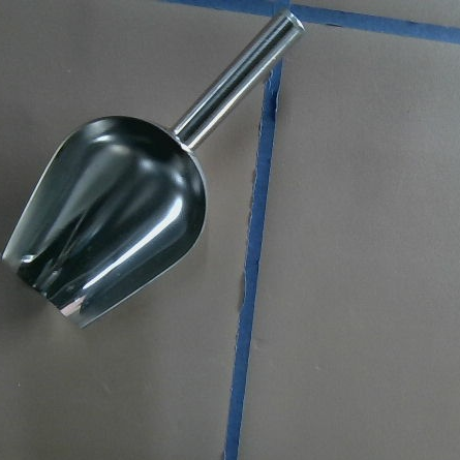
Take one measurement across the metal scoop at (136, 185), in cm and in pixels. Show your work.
Real size ≈ 23.5 cm
Endpoints: (34, 287), (299, 23)
Size in the image = sqrt((299 - 34)^2 + (287 - 23)^2) = 374 px
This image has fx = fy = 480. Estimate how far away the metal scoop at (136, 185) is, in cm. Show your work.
Distance = focal length * real size / size in the image = 480 * 23.5 / 374 = 30.2 cm
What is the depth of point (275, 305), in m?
0.342
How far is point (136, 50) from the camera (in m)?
0.312
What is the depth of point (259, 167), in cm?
32.8
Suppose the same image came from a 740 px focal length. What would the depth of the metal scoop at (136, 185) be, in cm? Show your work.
Distance = focal length * real size / size in the image = 740 * 23.5 / 374 = 46.5 cm
